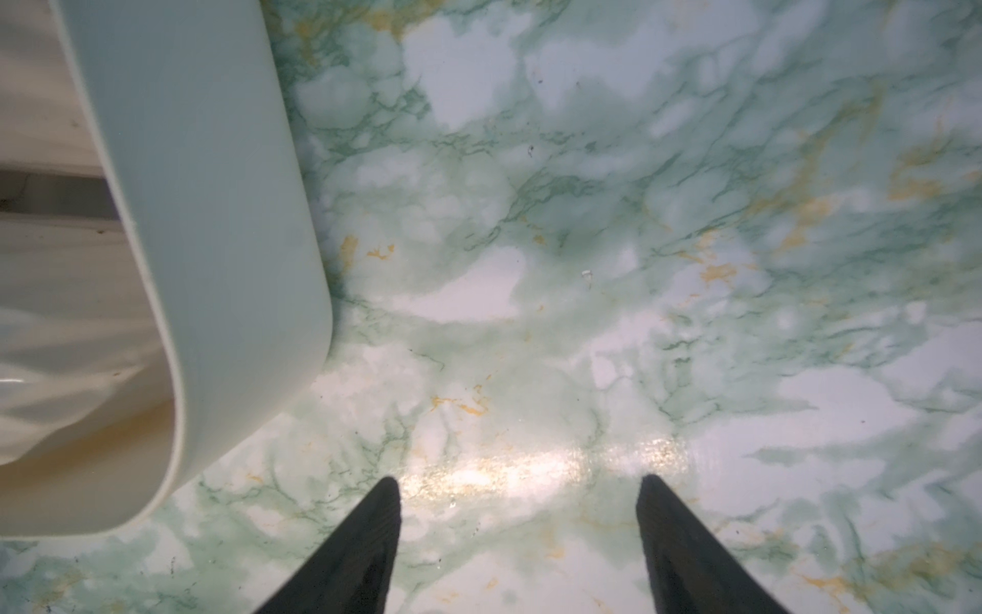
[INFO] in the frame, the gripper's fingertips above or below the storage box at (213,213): Below.
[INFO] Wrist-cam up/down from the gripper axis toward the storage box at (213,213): Up.
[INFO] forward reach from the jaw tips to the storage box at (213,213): 3.7 centimeters.
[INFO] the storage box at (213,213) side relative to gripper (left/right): Left.
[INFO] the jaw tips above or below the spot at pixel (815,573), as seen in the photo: Above.
